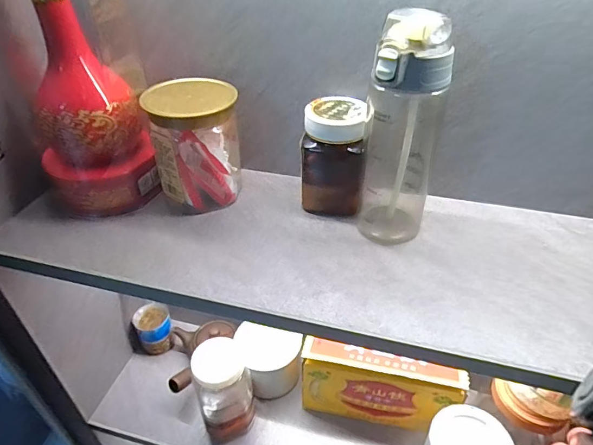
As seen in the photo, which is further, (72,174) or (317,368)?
(317,368)

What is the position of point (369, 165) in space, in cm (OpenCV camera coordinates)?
(7.2, -5.6, 41.7)

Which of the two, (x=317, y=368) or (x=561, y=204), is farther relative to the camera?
(x=317, y=368)

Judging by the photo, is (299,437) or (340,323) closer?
(340,323)

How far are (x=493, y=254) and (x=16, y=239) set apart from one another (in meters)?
0.51

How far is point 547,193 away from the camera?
46.9 cm

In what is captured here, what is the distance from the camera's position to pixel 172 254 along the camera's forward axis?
43.0 centimetres

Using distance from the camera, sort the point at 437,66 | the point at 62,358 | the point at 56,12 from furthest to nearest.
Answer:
the point at 62,358 → the point at 56,12 → the point at 437,66

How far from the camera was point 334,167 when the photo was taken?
1.473 ft

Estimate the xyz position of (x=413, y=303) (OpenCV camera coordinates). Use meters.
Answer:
(0.105, 0.072, 0.378)

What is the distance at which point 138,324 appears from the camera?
74.7 cm

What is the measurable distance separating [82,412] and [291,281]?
0.49 metres

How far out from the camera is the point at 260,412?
0.68m

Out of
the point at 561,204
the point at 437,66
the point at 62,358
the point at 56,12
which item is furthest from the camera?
the point at 62,358

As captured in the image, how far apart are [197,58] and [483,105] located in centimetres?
31.4

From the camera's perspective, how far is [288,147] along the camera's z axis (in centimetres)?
52.2

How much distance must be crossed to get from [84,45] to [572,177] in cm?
52.6

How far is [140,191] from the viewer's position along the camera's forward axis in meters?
0.49

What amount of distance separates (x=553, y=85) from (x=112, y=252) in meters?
0.46

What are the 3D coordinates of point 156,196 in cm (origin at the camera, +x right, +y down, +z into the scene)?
(-16.8, -3.2, 50.9)

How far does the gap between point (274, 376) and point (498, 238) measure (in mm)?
409

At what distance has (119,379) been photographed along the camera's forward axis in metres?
0.71

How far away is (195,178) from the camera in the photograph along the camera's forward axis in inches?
18.21
